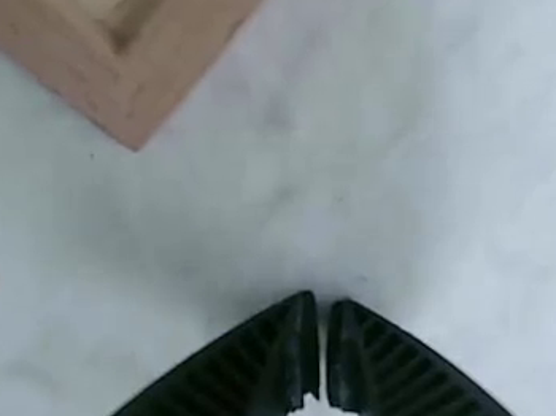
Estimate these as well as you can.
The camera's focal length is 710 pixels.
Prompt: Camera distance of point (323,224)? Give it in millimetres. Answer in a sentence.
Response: Point (323,224) is at a depth of 112 millimetres.

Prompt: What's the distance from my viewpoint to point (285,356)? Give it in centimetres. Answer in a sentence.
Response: The distance from the camera to point (285,356) is 10.4 centimetres.

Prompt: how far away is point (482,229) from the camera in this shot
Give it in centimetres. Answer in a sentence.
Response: Relative to the camera, point (482,229) sits at a depth of 11.0 centimetres.

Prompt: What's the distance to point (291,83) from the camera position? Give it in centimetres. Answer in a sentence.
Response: From the lens, point (291,83) is about 10.5 centimetres away.

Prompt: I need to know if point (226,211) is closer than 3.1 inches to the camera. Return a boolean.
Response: False

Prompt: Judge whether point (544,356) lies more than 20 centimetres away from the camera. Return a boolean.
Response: False

